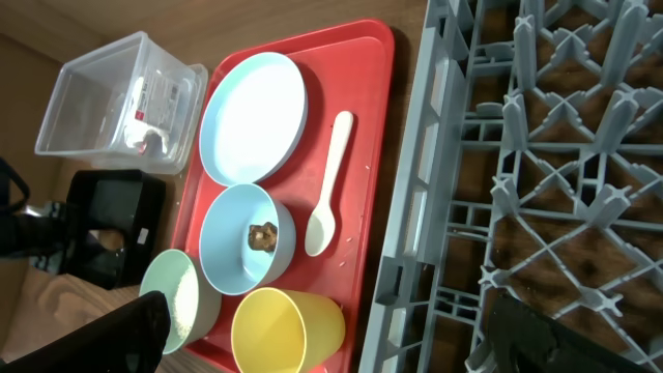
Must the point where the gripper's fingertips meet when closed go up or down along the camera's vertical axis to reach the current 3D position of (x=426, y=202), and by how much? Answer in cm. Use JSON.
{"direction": "up", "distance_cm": 2.3}

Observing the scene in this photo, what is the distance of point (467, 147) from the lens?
28.6 centimetres

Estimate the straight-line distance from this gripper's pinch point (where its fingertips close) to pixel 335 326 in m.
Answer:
0.217

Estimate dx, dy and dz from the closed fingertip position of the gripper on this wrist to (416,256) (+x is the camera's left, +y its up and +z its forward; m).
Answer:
(-0.063, -0.015, 0.142)

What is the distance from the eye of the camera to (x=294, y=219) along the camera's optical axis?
37.8cm

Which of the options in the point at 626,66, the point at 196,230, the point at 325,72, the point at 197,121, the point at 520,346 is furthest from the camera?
the point at 197,121

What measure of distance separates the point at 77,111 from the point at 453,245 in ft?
2.423

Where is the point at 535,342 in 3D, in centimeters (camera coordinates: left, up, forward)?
(-4.6, -3.5, 7.4)

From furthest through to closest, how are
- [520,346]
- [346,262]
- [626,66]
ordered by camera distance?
1. [346,262]
2. [626,66]
3. [520,346]

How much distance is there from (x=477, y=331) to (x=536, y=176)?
0.409 ft

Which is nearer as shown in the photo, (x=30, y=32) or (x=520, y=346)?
(x=520, y=346)

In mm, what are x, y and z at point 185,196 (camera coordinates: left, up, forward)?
(204, -15, 481)

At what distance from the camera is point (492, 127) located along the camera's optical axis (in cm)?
27.9

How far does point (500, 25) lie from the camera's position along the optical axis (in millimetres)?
304

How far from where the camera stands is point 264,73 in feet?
1.482

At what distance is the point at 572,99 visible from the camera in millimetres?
240

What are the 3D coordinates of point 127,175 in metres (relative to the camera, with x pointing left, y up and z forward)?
(0.346, 0.017, 0.577)

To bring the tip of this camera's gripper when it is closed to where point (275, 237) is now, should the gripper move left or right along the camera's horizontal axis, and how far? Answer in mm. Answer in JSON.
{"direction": "left", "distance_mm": 56}

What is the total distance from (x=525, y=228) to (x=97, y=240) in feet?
1.996

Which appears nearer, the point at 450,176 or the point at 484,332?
the point at 484,332

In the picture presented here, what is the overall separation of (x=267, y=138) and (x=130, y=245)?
0.264m

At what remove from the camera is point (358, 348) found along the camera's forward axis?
11.94 inches

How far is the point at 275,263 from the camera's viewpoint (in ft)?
1.083

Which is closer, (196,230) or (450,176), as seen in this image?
(450,176)

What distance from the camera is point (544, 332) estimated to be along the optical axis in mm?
71

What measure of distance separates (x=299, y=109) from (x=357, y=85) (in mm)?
74
